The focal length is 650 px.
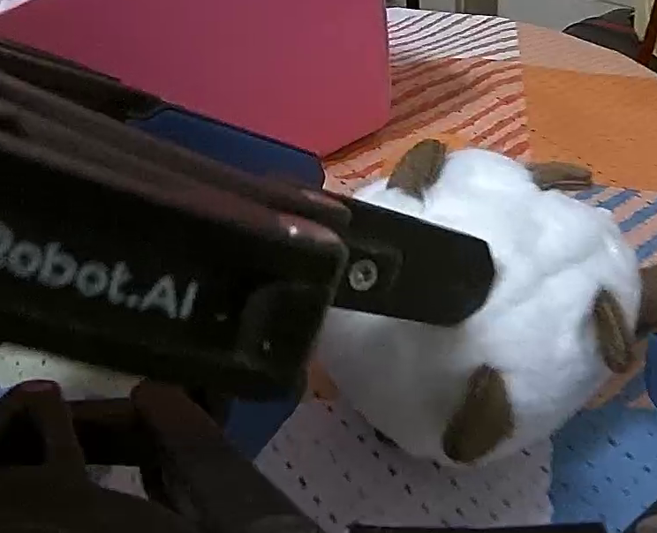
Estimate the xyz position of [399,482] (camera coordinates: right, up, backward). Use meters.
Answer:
(0.017, -0.056, -0.165)

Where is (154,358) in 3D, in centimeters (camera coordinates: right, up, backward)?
(-1.9, -1.0, -7.1)

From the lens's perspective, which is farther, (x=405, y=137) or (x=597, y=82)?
(x=597, y=82)

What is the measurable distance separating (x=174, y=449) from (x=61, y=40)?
6.26 inches

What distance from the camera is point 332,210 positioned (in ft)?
0.318

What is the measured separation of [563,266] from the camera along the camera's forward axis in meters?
0.133

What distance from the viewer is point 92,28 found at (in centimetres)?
19.6

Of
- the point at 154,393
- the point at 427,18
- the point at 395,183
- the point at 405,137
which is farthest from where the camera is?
the point at 427,18

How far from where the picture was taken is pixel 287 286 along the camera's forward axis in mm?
75

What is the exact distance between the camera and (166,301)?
0.230 feet

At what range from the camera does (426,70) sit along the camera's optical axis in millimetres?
346

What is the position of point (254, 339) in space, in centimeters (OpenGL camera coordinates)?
(-0.9, -0.8, -7.6)

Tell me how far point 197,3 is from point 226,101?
0.041 m

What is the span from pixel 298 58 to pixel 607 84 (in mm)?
186

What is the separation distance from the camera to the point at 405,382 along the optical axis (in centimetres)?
13.7

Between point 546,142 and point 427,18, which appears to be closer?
point 546,142

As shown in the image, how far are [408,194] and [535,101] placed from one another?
7.58 inches

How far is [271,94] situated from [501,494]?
0.559 ft

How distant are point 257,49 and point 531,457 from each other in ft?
0.561

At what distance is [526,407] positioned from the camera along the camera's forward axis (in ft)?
0.427

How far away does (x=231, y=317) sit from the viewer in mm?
74

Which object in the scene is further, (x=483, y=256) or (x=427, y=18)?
(x=427, y=18)

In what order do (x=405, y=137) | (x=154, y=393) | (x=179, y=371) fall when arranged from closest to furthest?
(x=179, y=371) < (x=154, y=393) < (x=405, y=137)
